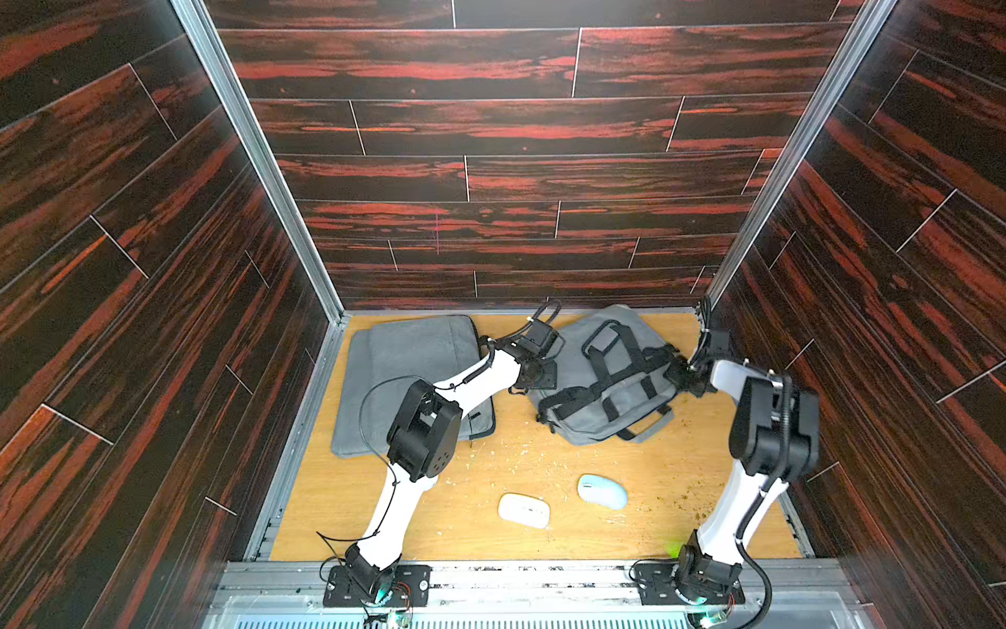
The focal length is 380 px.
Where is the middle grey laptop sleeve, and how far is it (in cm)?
(420, 346), 104.3 cm
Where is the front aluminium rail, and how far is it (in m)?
(469, 596), 0.745 m
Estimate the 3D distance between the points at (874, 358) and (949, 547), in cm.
30.0
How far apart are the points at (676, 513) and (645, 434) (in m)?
0.187
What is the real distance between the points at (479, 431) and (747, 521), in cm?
54.2
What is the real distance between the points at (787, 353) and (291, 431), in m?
1.236
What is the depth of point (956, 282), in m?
0.556
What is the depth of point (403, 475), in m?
0.589
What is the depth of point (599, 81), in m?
0.749
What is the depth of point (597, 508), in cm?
84.3
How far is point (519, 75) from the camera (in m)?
0.744
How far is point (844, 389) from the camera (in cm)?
74.3
